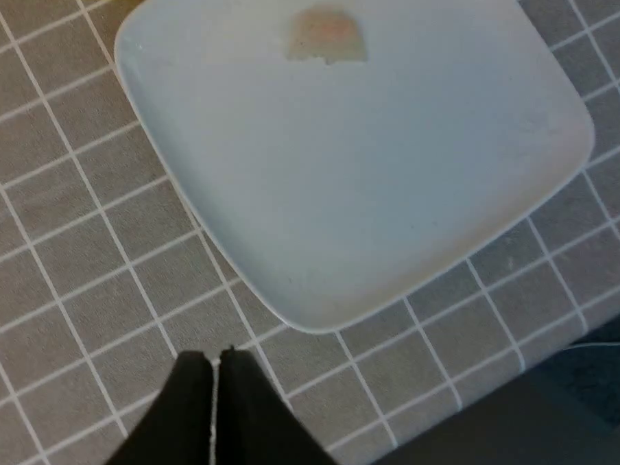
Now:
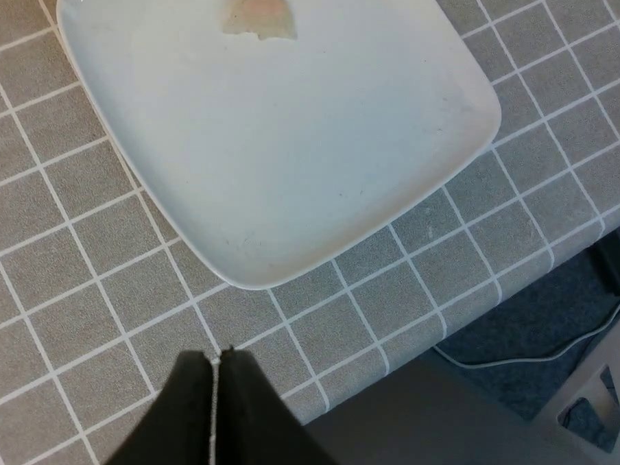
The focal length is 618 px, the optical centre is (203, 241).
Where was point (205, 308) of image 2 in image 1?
[267, 347]
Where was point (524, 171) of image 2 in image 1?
[617, 193]
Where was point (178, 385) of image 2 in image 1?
on the gripper
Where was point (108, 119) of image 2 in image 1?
[166, 157]
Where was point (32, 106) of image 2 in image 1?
[92, 149]
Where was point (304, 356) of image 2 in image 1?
[372, 396]
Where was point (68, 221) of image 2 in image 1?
[129, 264]
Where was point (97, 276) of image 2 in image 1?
[157, 318]
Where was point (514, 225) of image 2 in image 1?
[604, 254]
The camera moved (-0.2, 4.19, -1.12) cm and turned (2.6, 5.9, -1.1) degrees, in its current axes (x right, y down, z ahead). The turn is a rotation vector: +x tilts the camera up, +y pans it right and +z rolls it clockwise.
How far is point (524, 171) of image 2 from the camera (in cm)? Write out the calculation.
Match in image 1: (617, 193)
Lens distortion: small
Corrected for the turn = (617, 193) rotated by (-2.6, -5.9, 1.1) degrees = (530, 230)
Shift in y = 230 - 171 = 59 px
Pixels from centre = 230 - 241 = -11 px
Depth = (focal length · move down - pixels from centre · move ahead) / shift = (618 · 4.19 - (-11) · (-1.12)) / 59 = (2589.42 - 12.32) / 59 = 2577.1 / 59 = 43.7 cm
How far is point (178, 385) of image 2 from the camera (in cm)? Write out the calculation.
Match in image 1: it moves with the camera, so can't triangulate
Depth ≈ 9.9 cm
